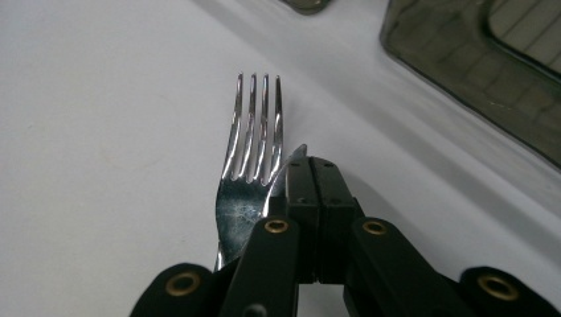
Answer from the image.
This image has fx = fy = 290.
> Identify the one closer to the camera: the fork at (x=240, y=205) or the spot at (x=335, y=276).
the spot at (x=335, y=276)
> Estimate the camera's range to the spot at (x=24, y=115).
14.6cm
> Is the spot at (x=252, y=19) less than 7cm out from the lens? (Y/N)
N
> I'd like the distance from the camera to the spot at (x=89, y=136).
13.6cm
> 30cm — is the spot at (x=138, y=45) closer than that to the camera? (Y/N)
Y
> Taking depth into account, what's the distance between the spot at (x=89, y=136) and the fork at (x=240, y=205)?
9.2cm
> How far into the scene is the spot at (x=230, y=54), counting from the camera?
14.1cm
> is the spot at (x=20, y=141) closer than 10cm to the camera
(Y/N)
N
